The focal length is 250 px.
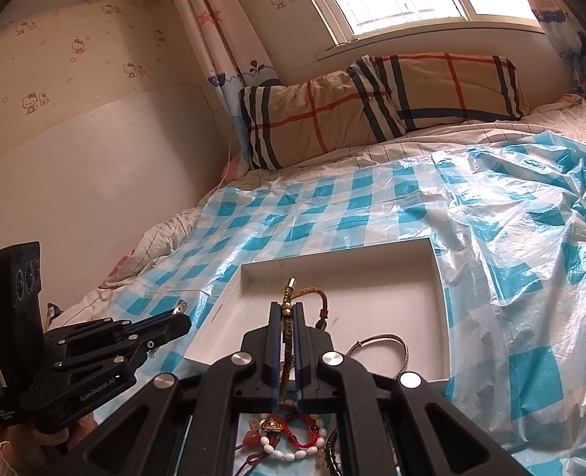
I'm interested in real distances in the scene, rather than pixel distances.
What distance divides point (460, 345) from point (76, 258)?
972 millimetres

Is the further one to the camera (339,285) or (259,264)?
(259,264)

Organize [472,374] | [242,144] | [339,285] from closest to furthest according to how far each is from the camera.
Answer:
[472,374] < [339,285] < [242,144]

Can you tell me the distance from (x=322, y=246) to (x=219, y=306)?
19.3 cm

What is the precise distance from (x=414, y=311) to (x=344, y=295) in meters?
0.092

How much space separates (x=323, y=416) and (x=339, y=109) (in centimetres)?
90.1

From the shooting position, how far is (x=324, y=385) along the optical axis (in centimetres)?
6.8

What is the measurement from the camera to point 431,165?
20.80 inches

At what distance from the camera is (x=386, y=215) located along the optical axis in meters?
0.438

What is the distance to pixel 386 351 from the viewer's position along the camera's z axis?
21.4 centimetres

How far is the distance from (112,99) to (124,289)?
829 millimetres

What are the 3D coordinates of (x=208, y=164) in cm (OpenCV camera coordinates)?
(-42.8, -38.0, 118.6)

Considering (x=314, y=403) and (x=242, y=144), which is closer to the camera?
(x=314, y=403)

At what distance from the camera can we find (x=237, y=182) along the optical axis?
3.275 feet

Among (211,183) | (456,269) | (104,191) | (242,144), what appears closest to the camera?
(456,269)

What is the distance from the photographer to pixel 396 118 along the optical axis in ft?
2.509

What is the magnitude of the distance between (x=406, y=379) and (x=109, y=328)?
0.196m

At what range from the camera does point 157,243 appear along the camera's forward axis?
2.266 ft

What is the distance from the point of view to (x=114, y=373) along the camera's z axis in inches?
3.73

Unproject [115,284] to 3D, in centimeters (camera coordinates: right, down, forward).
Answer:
(-52.0, 12.9, 58.1)

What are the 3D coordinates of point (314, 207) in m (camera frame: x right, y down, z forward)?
(0.054, -0.077, 0.622)

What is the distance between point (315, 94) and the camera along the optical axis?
84.7 centimetres

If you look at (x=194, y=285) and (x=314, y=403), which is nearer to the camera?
(x=314, y=403)
